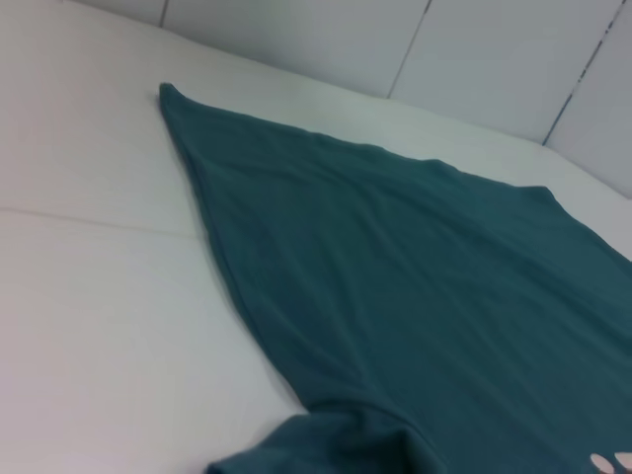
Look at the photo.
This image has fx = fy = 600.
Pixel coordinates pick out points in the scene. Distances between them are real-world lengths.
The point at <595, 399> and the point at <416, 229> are 20.6 centimetres apart.
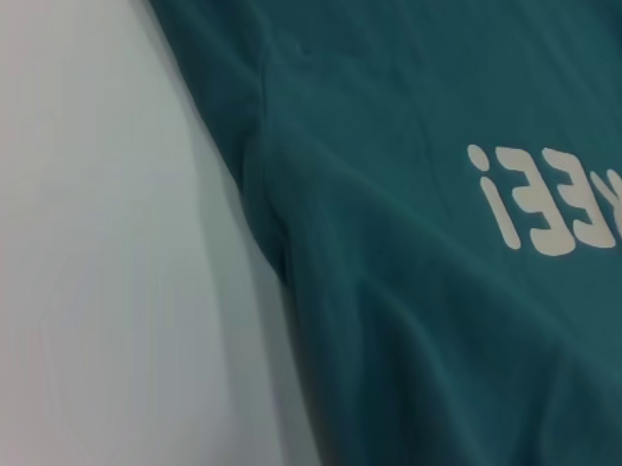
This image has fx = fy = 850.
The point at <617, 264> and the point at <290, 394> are 21.1 centimetres apart.
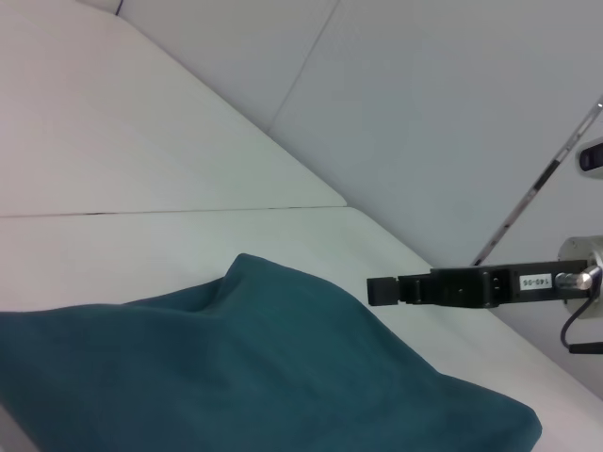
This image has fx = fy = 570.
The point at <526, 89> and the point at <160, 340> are 59.6 centimetres apart.
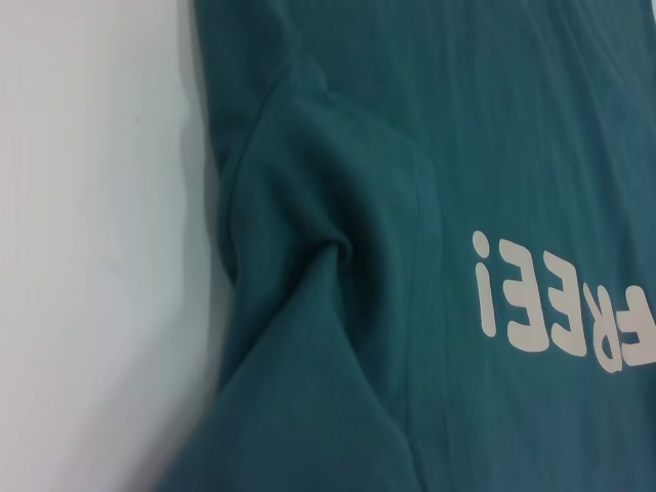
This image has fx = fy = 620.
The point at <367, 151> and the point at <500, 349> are 10.8 centimetres apart.
